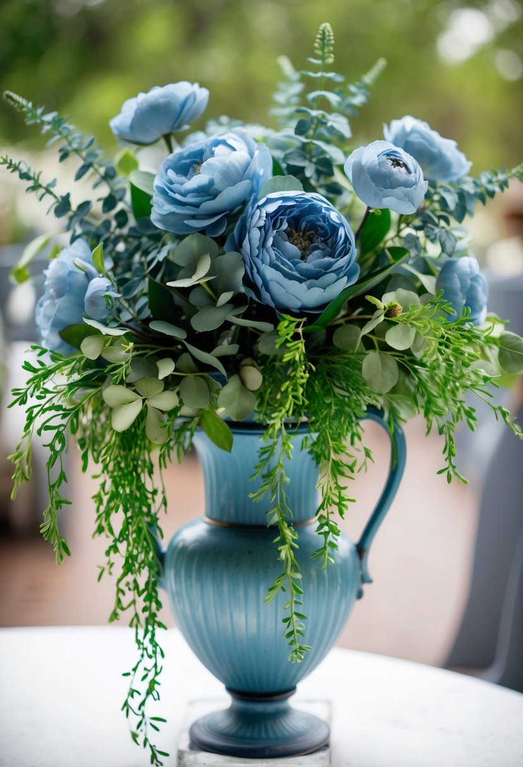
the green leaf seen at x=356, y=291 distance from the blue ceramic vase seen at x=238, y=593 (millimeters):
245
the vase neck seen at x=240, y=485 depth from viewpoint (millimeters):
1066
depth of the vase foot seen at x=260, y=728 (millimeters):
1073
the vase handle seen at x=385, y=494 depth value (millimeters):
1099
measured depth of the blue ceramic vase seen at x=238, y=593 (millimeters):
1025
